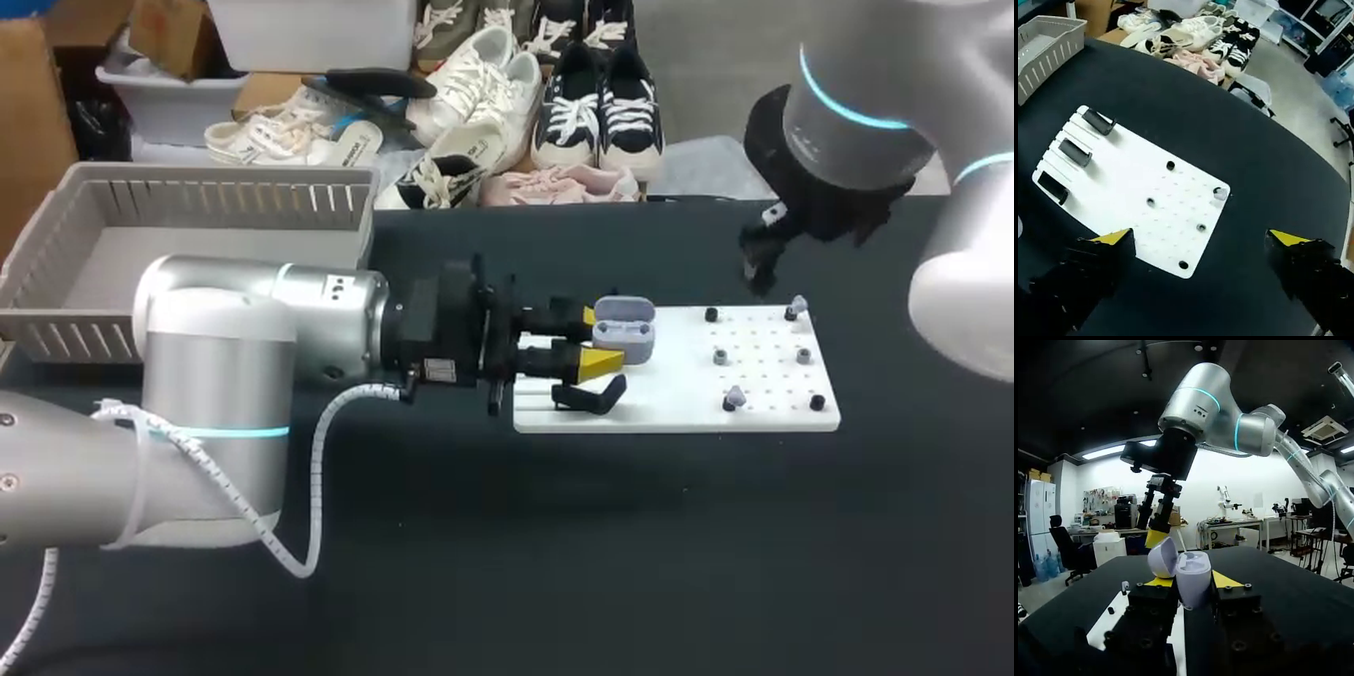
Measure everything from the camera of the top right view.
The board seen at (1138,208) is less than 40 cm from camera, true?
yes
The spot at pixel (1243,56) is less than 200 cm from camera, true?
yes
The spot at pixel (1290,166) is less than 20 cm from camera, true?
no
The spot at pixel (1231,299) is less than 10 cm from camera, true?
no
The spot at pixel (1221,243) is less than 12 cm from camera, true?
no
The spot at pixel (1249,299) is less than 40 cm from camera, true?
yes
